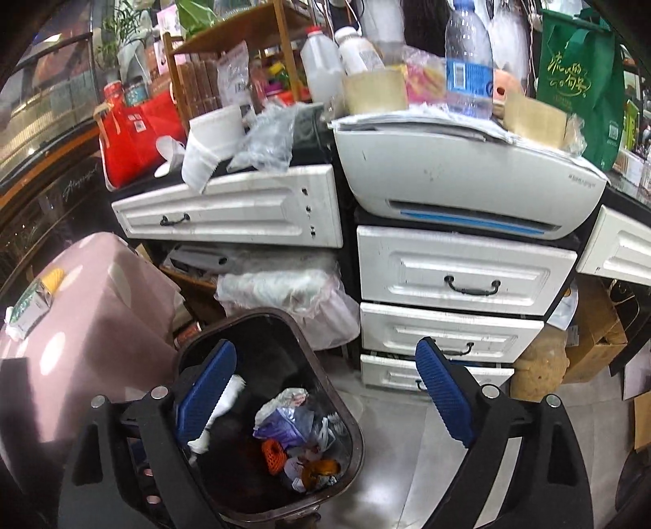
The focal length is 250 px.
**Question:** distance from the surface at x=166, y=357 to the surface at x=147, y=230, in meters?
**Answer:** It comes to 0.480 m.

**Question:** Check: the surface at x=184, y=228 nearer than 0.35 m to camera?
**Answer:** No.

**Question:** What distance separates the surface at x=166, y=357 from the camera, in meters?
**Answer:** That's 0.305 m.

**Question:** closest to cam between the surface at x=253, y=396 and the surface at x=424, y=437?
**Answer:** The surface at x=253, y=396 is nearer.

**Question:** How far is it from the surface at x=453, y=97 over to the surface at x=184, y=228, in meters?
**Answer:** I get 0.603 m.

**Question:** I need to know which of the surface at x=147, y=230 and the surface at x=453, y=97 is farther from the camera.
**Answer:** Probably the surface at x=147, y=230.

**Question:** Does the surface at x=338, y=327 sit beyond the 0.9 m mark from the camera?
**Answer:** No.

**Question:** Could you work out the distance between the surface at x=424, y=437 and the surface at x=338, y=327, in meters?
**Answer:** Best guess: 0.478 m.

